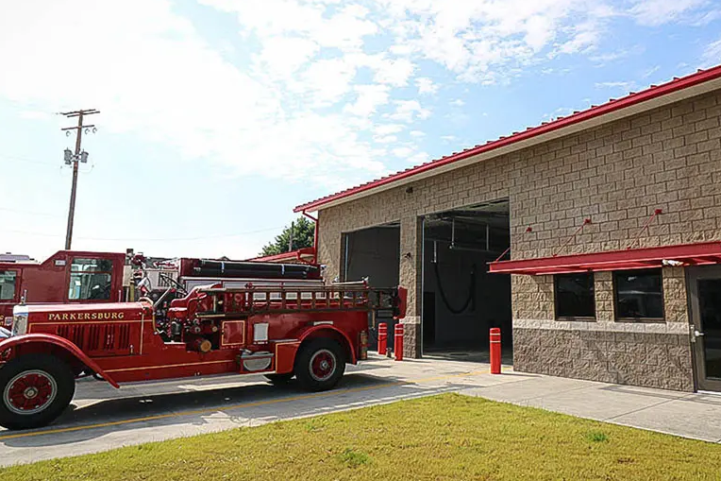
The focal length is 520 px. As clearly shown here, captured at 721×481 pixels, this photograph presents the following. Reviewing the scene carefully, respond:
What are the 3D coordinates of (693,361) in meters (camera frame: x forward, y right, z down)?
(8.37, 5.75, 2.10)

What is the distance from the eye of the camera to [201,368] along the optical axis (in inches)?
346

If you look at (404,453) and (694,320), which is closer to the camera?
(404,453)

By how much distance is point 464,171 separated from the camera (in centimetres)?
1346

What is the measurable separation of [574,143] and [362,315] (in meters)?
5.71

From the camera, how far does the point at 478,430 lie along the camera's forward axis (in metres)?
6.14

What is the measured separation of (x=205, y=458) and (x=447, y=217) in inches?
456

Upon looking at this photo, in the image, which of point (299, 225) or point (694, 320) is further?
point (299, 225)

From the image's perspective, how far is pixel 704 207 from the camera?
27.1 feet

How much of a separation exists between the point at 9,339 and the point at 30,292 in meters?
4.97

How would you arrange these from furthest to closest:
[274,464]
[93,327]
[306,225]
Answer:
[306,225], [93,327], [274,464]

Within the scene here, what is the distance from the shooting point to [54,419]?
7.49 m

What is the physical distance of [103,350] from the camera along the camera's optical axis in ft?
26.5

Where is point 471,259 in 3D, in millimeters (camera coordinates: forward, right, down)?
(22726, 5007, 844)

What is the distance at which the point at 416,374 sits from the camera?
459 inches

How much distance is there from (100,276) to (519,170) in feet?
32.7

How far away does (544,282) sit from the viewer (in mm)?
10967

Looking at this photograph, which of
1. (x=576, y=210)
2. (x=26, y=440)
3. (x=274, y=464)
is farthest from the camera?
(x=576, y=210)

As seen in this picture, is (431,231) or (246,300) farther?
(431,231)

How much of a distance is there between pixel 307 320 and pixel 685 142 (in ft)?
24.7

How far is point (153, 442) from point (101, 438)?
38.3 inches

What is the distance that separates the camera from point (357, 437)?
603 cm

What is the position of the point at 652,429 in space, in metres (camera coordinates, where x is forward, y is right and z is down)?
(6.01, 3.59, 2.32)
